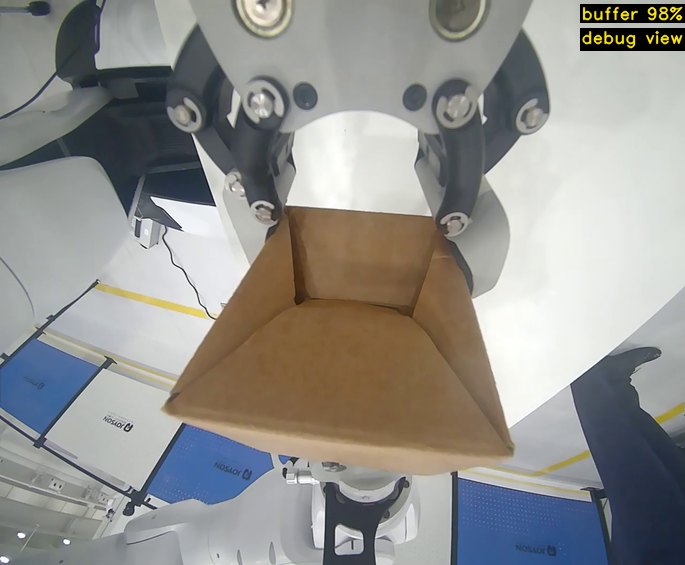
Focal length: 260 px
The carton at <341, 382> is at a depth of 6.5 centimeters.
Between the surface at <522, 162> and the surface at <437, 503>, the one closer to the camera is the surface at <522, 162>.
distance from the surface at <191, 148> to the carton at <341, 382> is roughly 80.9 centimeters
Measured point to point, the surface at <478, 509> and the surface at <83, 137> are 355.2 centimeters apart.
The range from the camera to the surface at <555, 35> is 16.5 centimeters.
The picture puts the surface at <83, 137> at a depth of 45.7 centimeters.
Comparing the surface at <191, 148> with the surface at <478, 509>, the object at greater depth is the surface at <478, 509>.
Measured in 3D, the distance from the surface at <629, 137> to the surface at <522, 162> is 8.3 centimeters.
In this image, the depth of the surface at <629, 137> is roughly 19.1 centimeters.
